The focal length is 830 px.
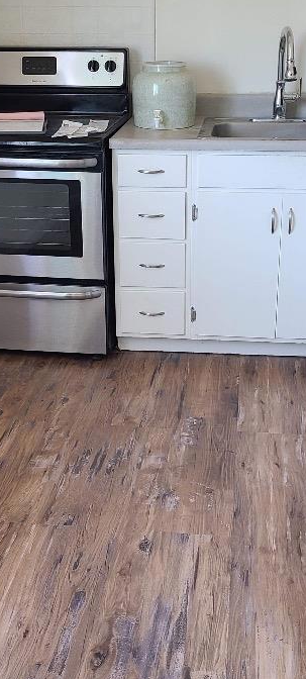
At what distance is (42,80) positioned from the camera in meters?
3.41

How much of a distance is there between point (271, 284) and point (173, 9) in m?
1.21

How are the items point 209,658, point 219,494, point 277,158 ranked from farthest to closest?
1. point 277,158
2. point 219,494
3. point 209,658

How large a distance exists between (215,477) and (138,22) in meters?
1.94

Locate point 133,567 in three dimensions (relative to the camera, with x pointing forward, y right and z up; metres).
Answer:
(2.08, -0.05, -0.56)

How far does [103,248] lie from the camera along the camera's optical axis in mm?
3020

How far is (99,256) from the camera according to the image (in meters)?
3.02

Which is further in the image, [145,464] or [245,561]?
[145,464]

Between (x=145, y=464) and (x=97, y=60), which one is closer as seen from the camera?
(x=145, y=464)

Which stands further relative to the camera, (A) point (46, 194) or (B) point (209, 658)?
(A) point (46, 194)

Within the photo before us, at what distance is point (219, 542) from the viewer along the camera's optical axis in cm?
217

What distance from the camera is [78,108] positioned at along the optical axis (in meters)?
3.41

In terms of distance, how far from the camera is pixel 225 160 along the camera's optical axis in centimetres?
291

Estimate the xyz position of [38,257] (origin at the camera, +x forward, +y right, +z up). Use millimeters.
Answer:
(3074, -425, 306)

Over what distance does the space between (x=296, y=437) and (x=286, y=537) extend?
20.9 inches

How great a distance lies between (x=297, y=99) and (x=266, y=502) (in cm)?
173

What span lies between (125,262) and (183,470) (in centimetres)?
94

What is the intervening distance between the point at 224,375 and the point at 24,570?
4.09ft

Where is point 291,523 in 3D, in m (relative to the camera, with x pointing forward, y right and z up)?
(2.24, 0.37, -0.49)

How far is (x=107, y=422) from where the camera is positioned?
2.75 metres

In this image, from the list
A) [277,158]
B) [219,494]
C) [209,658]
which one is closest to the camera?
[209,658]

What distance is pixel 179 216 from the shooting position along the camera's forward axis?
9.90 feet

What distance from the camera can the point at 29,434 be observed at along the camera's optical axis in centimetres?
268
